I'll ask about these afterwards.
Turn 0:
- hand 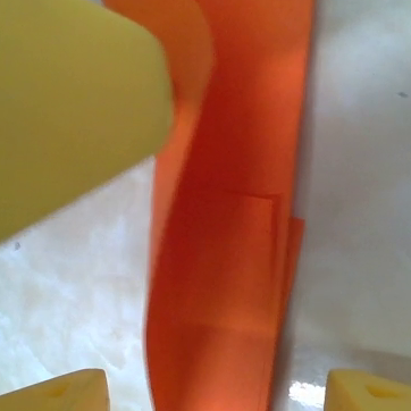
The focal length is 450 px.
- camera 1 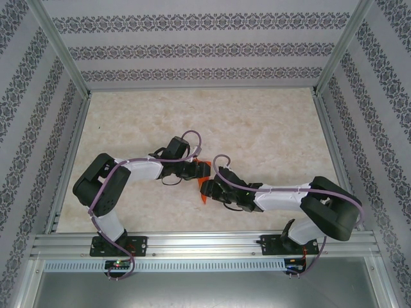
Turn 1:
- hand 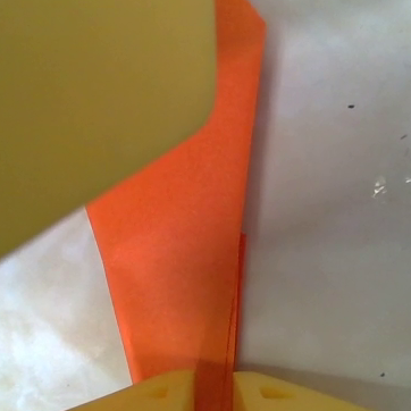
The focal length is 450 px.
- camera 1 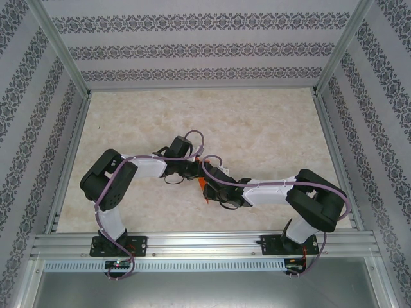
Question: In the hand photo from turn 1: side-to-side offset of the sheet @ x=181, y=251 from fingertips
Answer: Maybe 0.8 centimetres to the left.

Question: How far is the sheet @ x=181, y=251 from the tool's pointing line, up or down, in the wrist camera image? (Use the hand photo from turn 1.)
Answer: Approximately 2.5 centimetres up.

